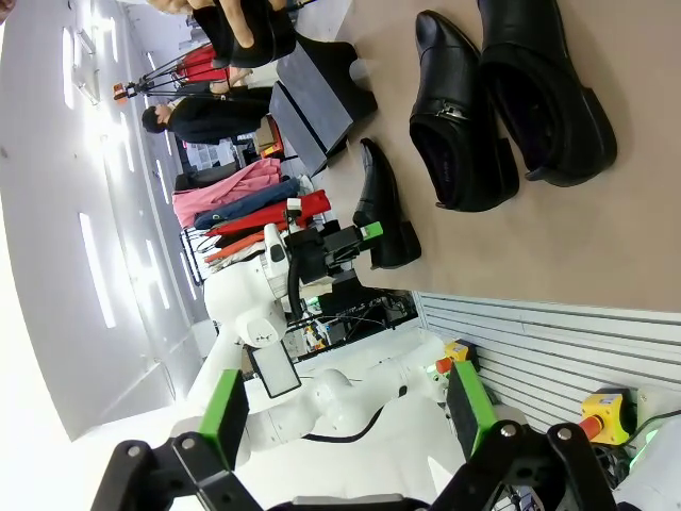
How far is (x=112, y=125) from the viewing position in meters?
4.661

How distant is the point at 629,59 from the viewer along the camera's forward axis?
228 millimetres

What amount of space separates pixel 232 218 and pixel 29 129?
6.883 feet

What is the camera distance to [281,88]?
90.6cm

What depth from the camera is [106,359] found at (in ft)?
9.620

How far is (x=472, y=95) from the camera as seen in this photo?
1.320ft

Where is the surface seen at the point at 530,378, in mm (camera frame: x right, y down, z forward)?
(408, 249, 740)

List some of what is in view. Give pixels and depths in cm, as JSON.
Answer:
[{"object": "black stand", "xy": [317, 101], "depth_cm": 77.2}]

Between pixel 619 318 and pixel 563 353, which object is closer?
pixel 619 318

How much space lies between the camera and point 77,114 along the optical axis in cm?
339.2

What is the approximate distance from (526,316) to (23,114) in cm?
351.4

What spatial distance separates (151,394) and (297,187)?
3.005m

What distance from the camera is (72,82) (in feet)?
10.870

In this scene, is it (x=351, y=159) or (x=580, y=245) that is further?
(x=351, y=159)

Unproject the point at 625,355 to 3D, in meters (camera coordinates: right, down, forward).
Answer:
(0.438, 0.142, 0.471)

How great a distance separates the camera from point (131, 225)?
479.3 centimetres

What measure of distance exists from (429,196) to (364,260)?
484 mm
